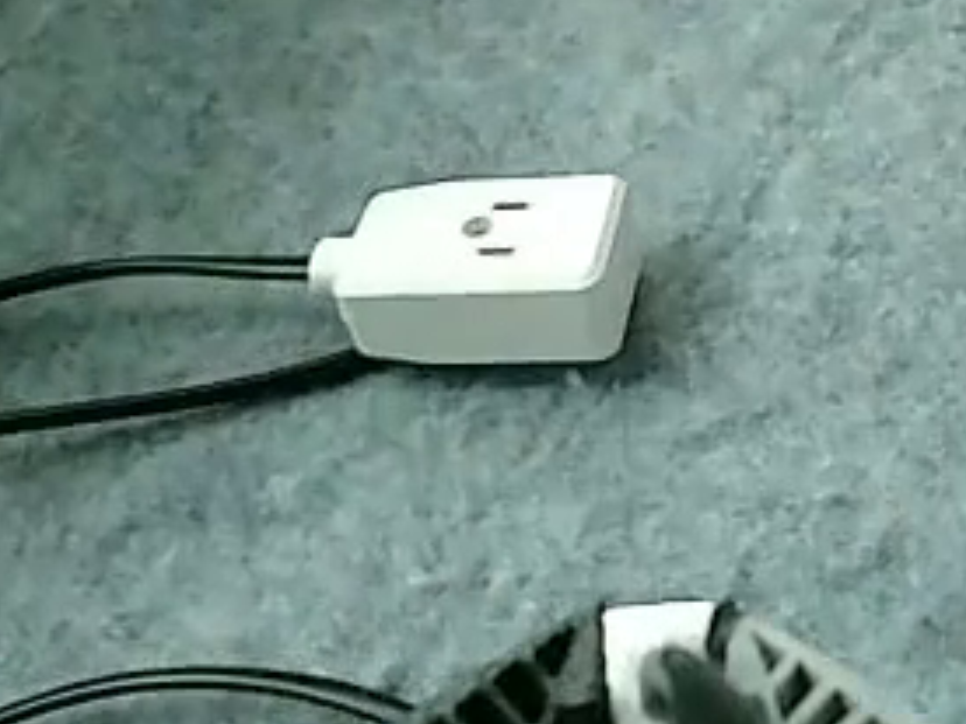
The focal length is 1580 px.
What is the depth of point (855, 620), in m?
0.253
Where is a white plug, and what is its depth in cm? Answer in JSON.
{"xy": [481, 267], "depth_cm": 26.9}
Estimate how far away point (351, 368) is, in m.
0.291
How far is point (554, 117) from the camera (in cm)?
31.6
